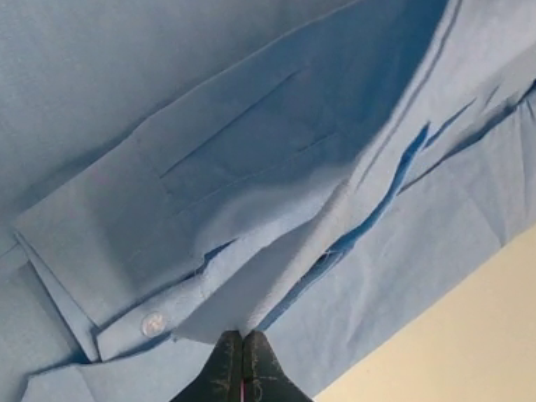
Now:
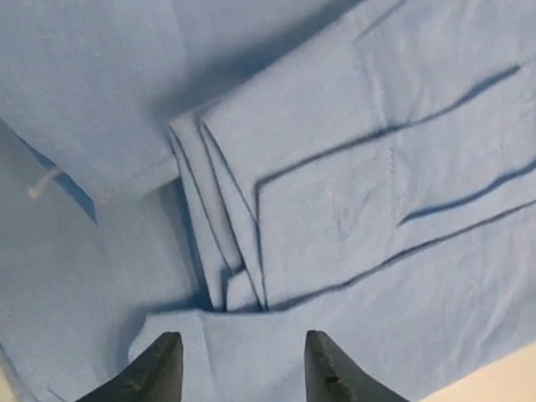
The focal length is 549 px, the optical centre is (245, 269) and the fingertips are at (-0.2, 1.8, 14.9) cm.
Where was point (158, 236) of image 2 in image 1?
[30, 310]
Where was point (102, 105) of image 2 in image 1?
out of view
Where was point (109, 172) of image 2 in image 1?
out of view
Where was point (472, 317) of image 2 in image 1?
[332, 324]
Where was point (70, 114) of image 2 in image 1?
out of view
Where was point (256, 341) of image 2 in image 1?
[133, 379]
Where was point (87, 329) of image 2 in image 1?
out of view
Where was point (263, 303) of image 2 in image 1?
[131, 348]
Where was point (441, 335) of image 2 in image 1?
[308, 345]
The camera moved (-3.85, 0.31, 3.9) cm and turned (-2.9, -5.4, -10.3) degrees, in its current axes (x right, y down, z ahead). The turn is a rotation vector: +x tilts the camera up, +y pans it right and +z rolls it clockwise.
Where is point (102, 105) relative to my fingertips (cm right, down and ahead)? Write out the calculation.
In image 1: out of view, so can't triangulate
Estimated depth ≈ 17.1 cm
Right of the camera = (x − centre x) × depth ÷ focal length = (102 − 245) × 17.1 ÷ 549 = -4.5 cm
Down from the camera = (y − centre y) × depth ÷ focal length = (105 − 269) × 17.1 ÷ 549 = -5.1 cm
Offset = (right, down, depth) − fingertips = (-4.5, -5.1, 17.1) − (-0.2, 1.8, 14.9) = (-4.3, -6.9, 2.2) cm
Between the fingers? no
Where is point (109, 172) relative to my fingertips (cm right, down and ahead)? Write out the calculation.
In image 1: out of view, so can't triangulate
Estimated depth ≈ 15.4 cm
Right of the camera = (x − centre x) × depth ÷ focal length = (109 − 245) × 15.4 ÷ 549 = -3.8 cm
Down from the camera = (y − centre y) × depth ÷ focal length = (172 − 269) × 15.4 ÷ 549 = -2.7 cm
Offset = (right, down, depth) − fingertips = (-3.8, -2.7, 15.4) − (-0.2, 1.8, 14.9) = (-3.6, -4.5, 0.5) cm
Between the fingers? no
